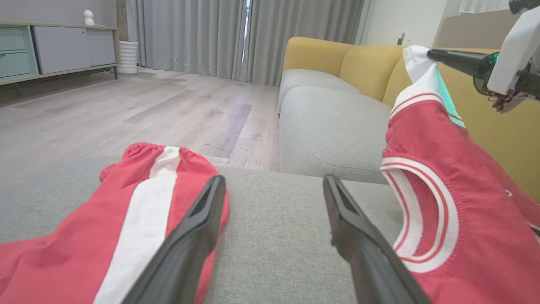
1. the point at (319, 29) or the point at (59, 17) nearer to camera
The point at (59, 17).
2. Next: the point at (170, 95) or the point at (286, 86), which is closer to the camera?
The point at (286, 86).
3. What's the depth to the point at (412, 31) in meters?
About 1.90 meters.
